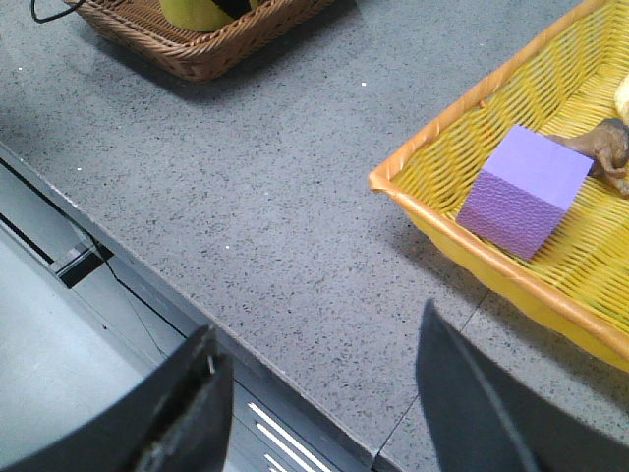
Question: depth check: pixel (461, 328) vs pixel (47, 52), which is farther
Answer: pixel (47, 52)

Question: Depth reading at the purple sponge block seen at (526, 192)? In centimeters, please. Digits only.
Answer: 31.6

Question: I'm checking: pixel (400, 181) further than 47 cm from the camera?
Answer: No

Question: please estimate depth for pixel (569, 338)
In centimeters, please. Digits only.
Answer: 30.4

